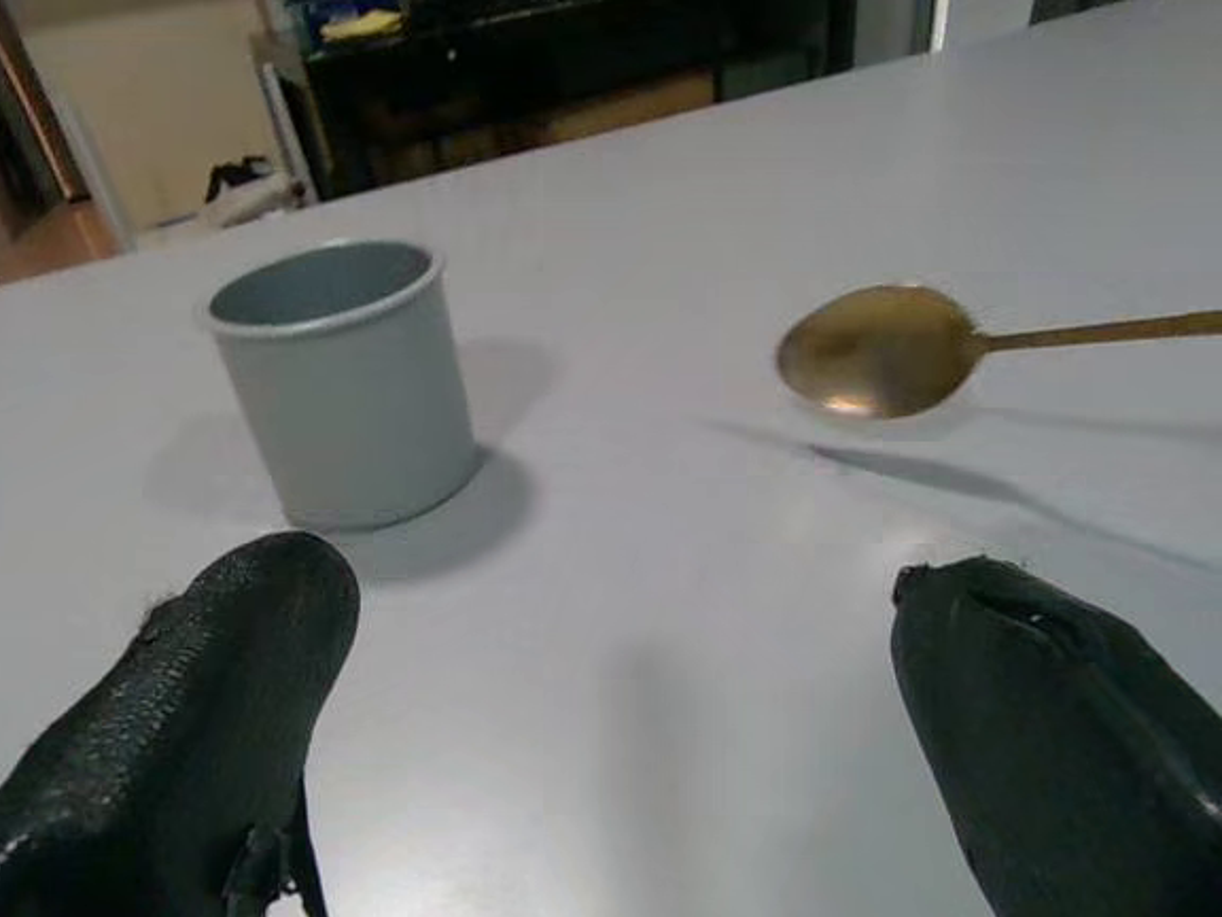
- Was the camera aimed too far right to have the cup centred?
= yes
- Which direction, left or right, would you tug the cup to get it farther from the middle of the image?
= left
